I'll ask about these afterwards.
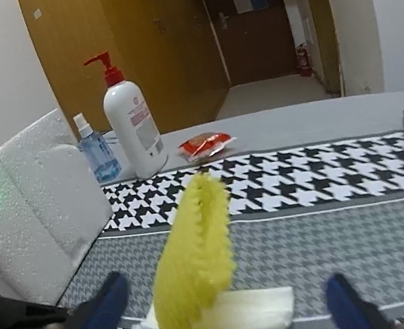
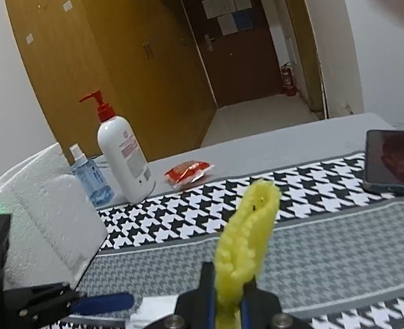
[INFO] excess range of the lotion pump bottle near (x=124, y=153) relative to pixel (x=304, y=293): 22.3 cm
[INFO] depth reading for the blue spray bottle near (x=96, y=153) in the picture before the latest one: 43.6 cm
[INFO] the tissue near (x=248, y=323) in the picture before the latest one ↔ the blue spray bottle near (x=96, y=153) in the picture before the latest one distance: 38.0 cm
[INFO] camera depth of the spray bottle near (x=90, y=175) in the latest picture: 47.4 cm
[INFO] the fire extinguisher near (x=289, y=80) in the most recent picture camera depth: 334.4 cm
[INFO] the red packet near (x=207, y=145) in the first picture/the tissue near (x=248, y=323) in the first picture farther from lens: the red packet
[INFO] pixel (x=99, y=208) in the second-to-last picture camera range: 31.7 cm
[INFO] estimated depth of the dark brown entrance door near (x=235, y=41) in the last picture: 342.1 cm
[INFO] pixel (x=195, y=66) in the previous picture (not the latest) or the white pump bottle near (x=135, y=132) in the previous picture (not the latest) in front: the white pump bottle near (x=135, y=132) in the previous picture (not the latest)
